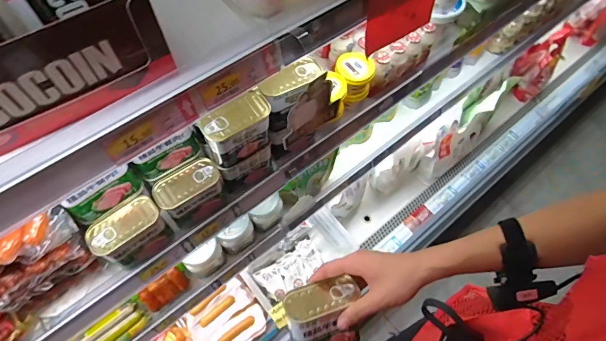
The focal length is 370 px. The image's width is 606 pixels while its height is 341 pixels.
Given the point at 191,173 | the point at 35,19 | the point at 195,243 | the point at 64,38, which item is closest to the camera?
the point at 35,19

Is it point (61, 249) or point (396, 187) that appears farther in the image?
point (396, 187)

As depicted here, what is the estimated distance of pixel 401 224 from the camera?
1.28 m

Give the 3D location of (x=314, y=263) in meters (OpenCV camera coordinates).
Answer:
(0.035, 0.288, 1.136)

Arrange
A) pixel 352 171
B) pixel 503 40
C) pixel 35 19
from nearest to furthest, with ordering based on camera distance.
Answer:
pixel 35 19
pixel 352 171
pixel 503 40

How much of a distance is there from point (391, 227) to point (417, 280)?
2.791 ft

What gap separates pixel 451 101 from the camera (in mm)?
1172

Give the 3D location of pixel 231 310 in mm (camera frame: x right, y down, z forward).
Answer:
(-206, 402, 1053)

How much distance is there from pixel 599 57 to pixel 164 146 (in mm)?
2004

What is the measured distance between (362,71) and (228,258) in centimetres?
53.1

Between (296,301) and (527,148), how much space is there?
4.531ft

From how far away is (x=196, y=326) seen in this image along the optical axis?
1.02 meters

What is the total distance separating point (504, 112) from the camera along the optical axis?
1503 mm

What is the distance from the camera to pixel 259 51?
40.0 cm

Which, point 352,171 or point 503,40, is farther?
point 503,40

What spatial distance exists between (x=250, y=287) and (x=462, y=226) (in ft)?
3.71

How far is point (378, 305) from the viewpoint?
0.44 meters

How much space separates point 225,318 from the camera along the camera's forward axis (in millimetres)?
1039

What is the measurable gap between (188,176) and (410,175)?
1004 mm

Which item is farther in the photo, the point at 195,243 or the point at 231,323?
the point at 231,323

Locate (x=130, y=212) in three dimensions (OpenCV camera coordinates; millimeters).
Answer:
(-251, 61, 534)

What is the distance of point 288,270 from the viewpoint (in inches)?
43.14

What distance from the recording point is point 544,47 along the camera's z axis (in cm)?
149.0
